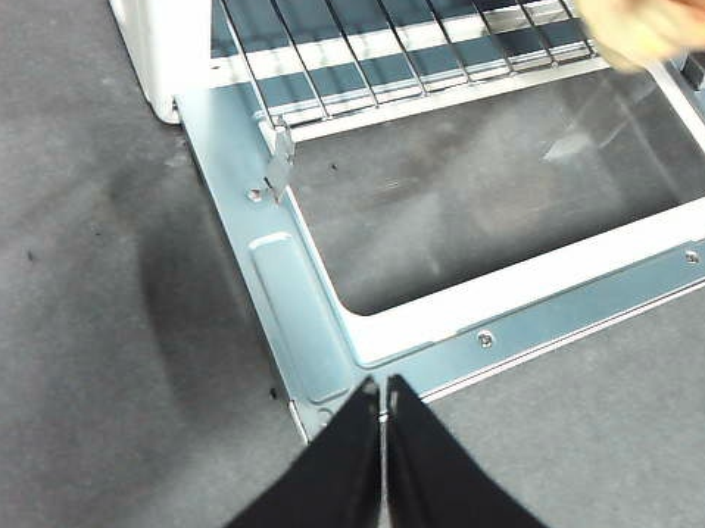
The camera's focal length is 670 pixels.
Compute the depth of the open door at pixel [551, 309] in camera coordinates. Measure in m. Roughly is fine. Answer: 0.29
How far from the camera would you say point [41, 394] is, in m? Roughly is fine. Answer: 0.27
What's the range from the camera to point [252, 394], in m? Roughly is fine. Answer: 0.29
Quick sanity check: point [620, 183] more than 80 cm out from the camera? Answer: no
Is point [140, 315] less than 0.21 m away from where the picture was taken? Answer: no
